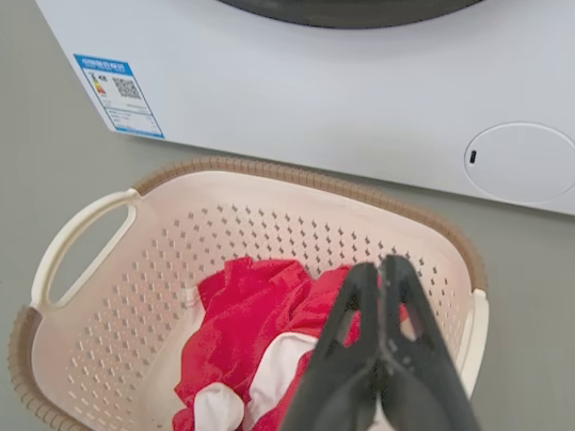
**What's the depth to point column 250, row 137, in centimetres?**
62.9

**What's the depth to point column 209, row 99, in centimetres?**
60.6

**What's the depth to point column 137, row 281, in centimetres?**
48.2

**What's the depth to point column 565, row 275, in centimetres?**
51.8

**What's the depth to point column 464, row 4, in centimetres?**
38.0

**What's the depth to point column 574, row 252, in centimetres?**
53.4

